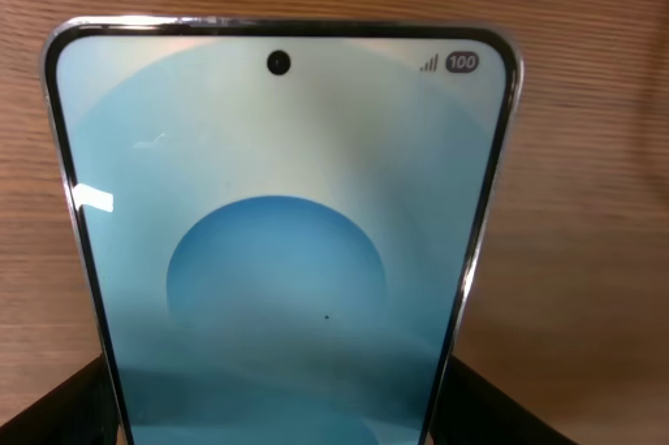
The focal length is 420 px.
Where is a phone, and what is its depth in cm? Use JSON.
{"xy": [279, 145], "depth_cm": 6.6}
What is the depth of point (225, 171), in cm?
6.8
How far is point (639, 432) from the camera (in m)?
0.242
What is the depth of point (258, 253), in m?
0.074
